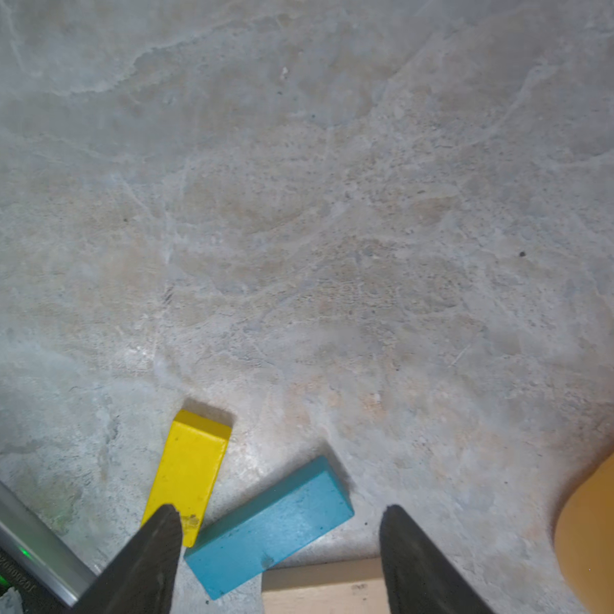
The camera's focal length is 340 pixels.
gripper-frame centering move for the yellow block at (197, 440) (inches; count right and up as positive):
-1.6, -1.4
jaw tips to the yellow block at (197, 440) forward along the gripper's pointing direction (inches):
2.5
